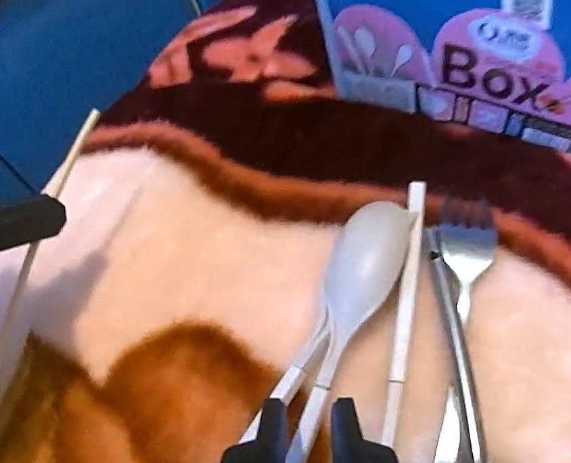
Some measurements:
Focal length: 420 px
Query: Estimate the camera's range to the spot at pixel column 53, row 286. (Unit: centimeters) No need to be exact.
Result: 22 centimeters.
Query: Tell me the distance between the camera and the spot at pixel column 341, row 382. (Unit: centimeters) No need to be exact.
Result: 14 centimeters.
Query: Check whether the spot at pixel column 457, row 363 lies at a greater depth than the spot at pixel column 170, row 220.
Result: No.
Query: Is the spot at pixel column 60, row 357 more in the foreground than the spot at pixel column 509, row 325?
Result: No.
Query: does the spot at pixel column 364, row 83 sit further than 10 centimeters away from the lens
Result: Yes.
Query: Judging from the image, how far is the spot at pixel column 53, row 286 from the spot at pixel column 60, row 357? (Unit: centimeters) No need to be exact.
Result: 5 centimeters.
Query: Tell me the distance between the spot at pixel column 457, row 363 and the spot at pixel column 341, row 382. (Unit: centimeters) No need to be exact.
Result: 4 centimeters.
